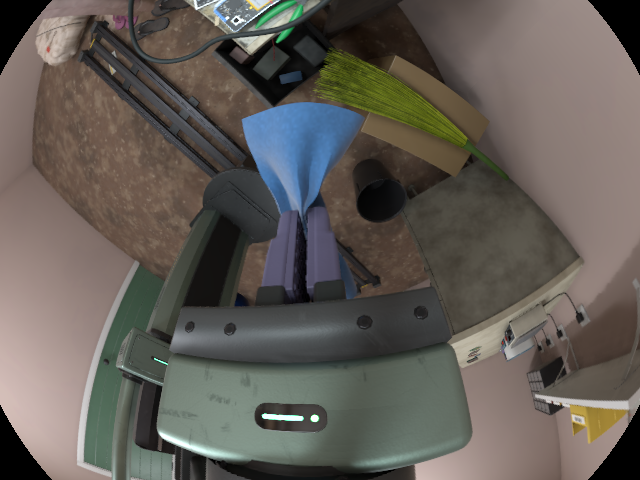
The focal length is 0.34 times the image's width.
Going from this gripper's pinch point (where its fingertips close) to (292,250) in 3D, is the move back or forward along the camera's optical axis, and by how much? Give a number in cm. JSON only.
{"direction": "back", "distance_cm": 3.5}

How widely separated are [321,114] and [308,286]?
0.072 metres

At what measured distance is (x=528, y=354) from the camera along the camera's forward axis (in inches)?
34.78

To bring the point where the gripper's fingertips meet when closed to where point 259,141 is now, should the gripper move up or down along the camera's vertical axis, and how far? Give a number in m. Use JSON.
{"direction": "up", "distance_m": 0.046}

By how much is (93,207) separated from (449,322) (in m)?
2.506

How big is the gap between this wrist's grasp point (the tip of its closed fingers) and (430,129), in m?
0.664

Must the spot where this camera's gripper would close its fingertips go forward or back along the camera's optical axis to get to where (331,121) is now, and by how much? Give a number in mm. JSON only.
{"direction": "back", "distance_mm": 45}

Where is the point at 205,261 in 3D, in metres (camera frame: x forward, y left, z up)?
(0.772, 0.452, -0.085)

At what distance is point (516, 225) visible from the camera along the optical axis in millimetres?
597

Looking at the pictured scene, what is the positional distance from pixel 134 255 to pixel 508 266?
2.623 m

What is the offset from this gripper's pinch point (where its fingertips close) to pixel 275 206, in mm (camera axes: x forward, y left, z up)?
(842, 198, 150)

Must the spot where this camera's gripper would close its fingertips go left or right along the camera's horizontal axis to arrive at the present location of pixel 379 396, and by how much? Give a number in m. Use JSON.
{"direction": "right", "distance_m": 0.021}

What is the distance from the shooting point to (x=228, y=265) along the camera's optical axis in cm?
86.4

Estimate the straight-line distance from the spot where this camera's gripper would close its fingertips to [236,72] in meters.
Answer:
0.649

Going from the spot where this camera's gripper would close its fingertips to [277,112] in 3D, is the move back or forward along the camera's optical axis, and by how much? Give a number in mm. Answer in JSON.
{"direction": "back", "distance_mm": 46}

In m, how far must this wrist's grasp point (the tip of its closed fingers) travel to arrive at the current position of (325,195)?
1.117

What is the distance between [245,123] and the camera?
9.7 centimetres

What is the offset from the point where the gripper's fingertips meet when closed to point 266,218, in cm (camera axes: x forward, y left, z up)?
(86.8, 24.6, 9.7)

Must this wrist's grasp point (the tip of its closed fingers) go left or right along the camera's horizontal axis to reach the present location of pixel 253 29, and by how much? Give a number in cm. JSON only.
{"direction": "left", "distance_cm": 11.0}

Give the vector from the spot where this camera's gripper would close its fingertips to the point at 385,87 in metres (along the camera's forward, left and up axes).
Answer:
(0.354, -0.190, 0.424)
